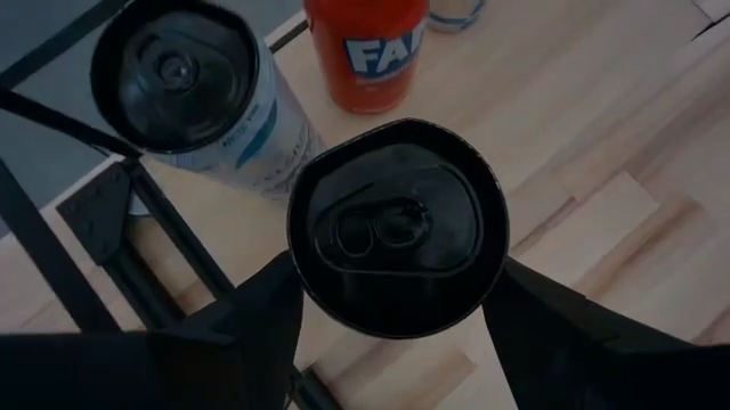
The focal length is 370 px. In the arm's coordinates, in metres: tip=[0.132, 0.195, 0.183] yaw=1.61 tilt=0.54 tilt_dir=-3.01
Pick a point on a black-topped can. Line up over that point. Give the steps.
Black-topped can: at (194, 96)
Going straight down, the gripper lands at: (401, 272)
Gap right in the image ≈ -0.064 m
Gap up in the image ≈ 0.055 m
Image right, in the arm's axes = (cos(yaw), sin(yaw)) = (cos(1.61), sin(1.61)) = (-0.039, 0.999)
Image up, in the arm's axes = (-sin(yaw), cos(yaw)) = (-0.999, -0.039)
Move = gap right × image right + gap up × image up = -0.064 × (-0.039, 0.999) + 0.055 × (-0.999, -0.039) = (-0.052, -0.066) m
Target = tip + move = (0.132, 0.195) + (-0.052, -0.066) = (0.080, 0.129) m
Distance to move = √((-0.052)² + (-0.066)²) = 0.084 m
Lined up already (within 0.02 m)? 0.084 ≥ 0.02, so no
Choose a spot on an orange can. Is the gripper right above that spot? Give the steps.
Orange can: at (366, 30)
Going straight down, the gripper lands at: (401, 272)
Gap right in the image ≈ -0.013 m
Gap up in the image ≈ 0.110 m
Image right, in the arm's axes = (cos(yaw), sin(yaw)) = (cos(1.61), sin(1.61)) = (-0.039, 0.999)
Image up, in the arm's axes = (-sin(yaw), cos(yaw)) = (-0.999, -0.039)
Move = gap right × image right + gap up × image up = -0.013 × (-0.039, 0.999) + 0.110 × (-0.999, -0.039) = (-0.109, -0.017) m
Target = tip + move = (0.132, 0.195) + (-0.109, -0.017) = (0.023, 0.178) m
Distance to move = √((-0.109)² + (-0.017)²) = 0.110 m
Lined up (within 0.02 m)? 0.110 ≥ 0.02, so no
